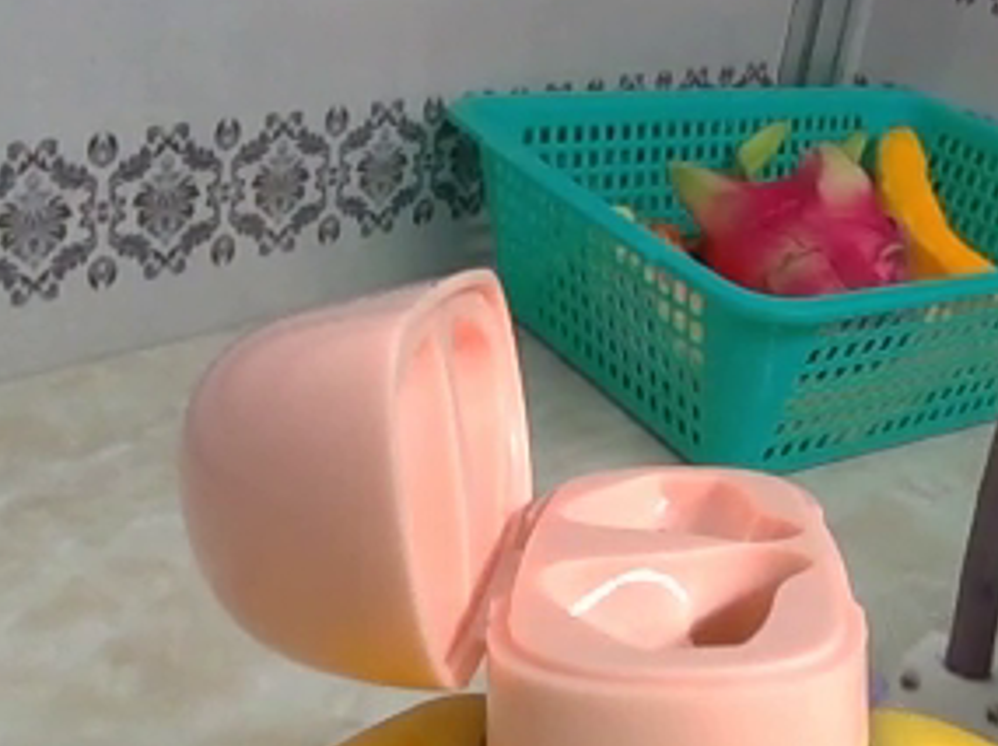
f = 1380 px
Is the lid narrower than 1 cm or not?
1: No 2: Yes
1: No
Which way should someone move the teal basket seen at (737, 376) so it appears centred left-to-right in the photo, with the camera unchanged?
1: left 2: right
1: left
If the robot picked up the teal basket seen at (737, 376), which horizontal direction would it need to carry it to reach the lid?
1: right 2: left
2: left
Which way across the photo must the pink charging case seen at (667, 614) be dragged so that it reaches the lid? Pick right or left.
1: right 2: left
2: left
i need to know: does the teal basket seen at (737, 376) go farther from the camera or closer to the camera when it's moved to the lid?
1: closer 2: farther
1: closer
